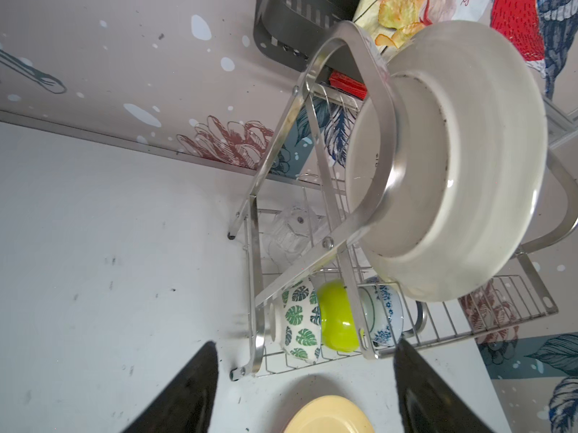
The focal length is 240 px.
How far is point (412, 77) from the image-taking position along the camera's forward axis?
161 millimetres

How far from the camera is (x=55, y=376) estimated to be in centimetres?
32.5

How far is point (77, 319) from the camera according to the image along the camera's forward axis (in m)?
0.358

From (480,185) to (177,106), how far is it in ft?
1.701

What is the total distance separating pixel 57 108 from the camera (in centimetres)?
46.7

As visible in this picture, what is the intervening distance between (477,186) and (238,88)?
452 millimetres

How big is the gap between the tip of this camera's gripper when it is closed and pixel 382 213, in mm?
87

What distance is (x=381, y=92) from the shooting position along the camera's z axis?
0.481 feet

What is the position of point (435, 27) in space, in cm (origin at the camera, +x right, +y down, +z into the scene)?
(9.7, -11.6, 15.1)

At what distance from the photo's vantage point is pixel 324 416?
1.298ft

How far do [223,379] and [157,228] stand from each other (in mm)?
263

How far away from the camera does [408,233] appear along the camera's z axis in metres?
0.170

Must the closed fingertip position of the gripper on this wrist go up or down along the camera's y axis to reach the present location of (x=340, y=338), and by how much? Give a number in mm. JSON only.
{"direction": "down", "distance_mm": 127}

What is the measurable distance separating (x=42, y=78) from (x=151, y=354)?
454 mm

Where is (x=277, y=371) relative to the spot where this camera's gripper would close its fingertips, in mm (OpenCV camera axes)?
(-24, 200, 332)

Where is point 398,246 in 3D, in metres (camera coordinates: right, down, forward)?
(0.083, 0.021, 0.180)

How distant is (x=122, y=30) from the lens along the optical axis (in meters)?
0.379

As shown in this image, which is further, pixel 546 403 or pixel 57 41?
pixel 546 403

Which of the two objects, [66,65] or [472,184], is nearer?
[472,184]

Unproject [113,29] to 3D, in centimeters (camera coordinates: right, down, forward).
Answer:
(-26.1, -26.2, 37.6)

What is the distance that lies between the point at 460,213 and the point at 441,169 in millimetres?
27

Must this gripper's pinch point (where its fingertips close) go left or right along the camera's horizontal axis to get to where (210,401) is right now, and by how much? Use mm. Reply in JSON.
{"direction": "left", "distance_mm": 33}

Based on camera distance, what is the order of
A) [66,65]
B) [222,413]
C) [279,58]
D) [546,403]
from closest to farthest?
1. [279,58]
2. [222,413]
3. [66,65]
4. [546,403]

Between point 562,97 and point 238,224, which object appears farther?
point 562,97

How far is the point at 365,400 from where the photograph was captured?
0.464 metres

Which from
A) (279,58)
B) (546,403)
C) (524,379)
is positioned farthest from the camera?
(524,379)

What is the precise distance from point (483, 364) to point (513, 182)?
0.781 meters
